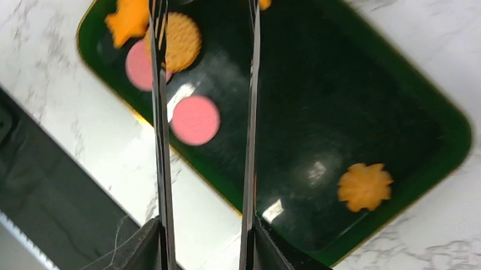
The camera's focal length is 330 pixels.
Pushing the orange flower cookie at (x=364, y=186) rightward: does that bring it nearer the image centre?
no
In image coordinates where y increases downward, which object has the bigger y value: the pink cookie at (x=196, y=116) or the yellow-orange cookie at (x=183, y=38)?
the pink cookie
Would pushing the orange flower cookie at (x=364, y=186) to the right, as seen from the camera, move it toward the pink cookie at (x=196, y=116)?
no
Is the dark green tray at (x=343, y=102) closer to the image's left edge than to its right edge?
no
